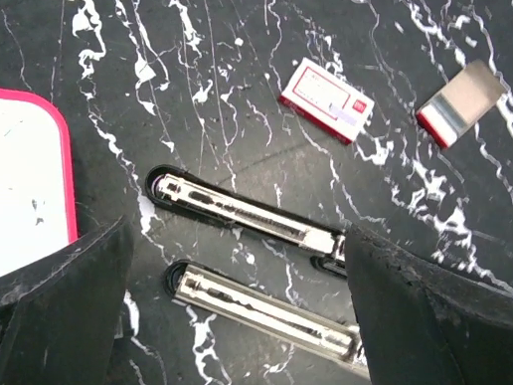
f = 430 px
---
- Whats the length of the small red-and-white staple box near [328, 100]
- I'd say 2.7 inches.
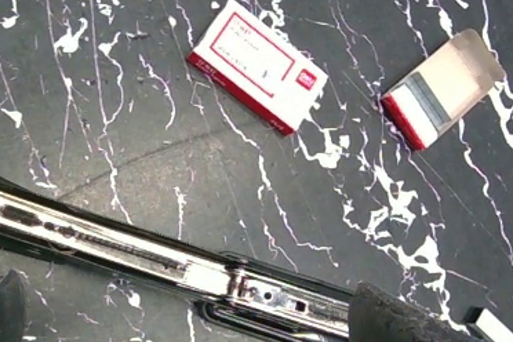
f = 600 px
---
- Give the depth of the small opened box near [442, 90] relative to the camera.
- That's 13.7 inches.
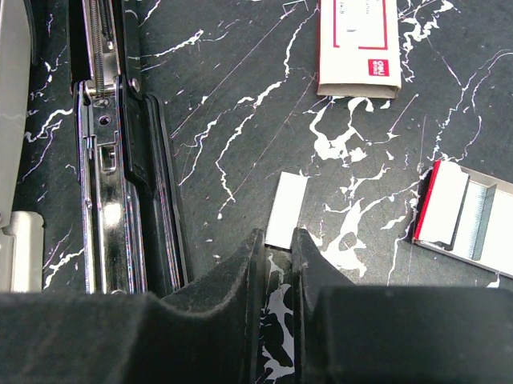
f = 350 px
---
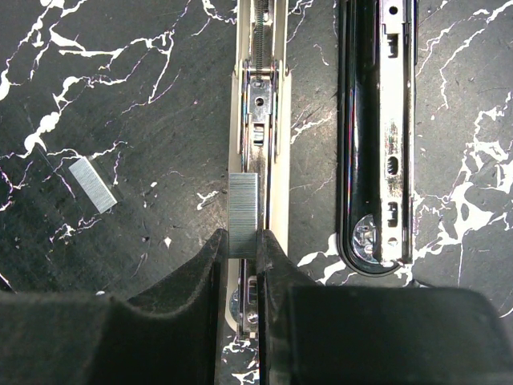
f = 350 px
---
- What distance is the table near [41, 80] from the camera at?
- Somewhere near 7.8 inches.
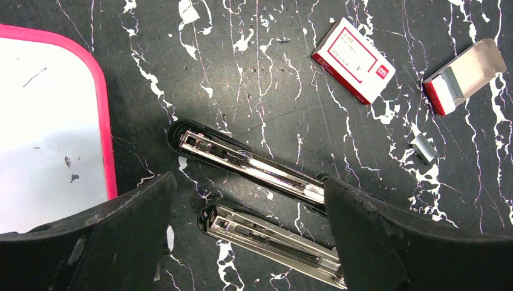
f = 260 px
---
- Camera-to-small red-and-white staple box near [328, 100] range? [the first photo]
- Roughly 13.4 inches.
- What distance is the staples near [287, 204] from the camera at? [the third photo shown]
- Around 6.2 inches.
